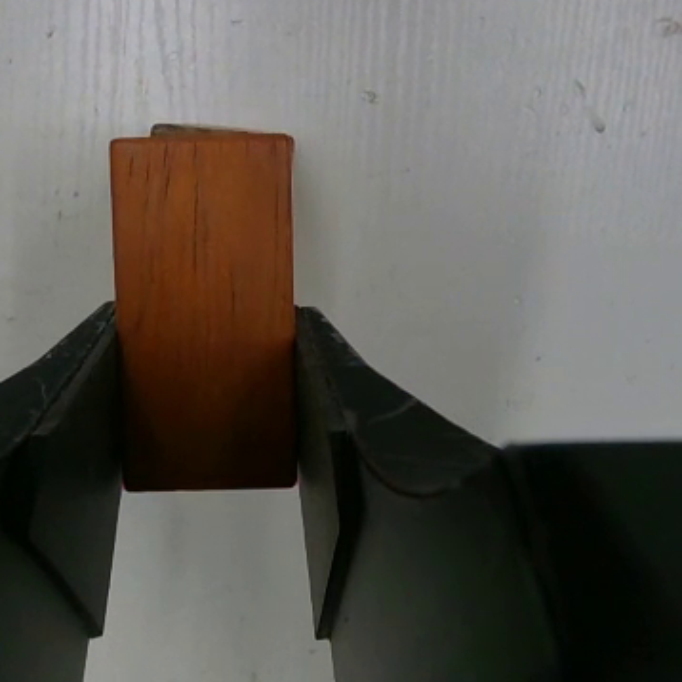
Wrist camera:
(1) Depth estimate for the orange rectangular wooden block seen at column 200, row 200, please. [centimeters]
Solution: Around 12.3 centimeters.
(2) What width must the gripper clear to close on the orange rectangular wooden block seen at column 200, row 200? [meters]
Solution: About 0.029 meters.
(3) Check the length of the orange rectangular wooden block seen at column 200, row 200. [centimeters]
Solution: Estimated 6.0 centimeters.
